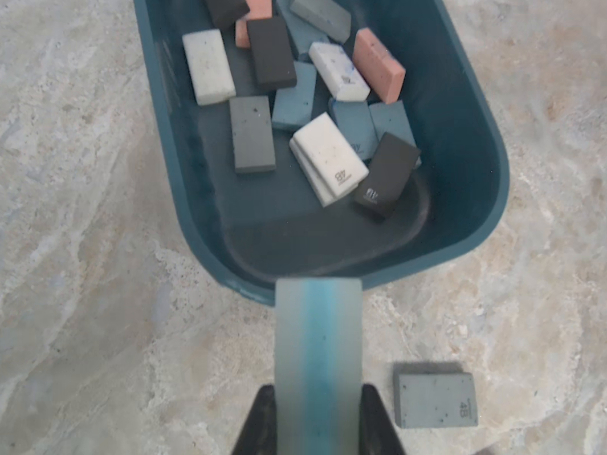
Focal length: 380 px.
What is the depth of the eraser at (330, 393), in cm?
8.4
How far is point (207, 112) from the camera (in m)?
0.241
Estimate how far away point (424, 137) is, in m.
0.249
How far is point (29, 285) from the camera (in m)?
0.199
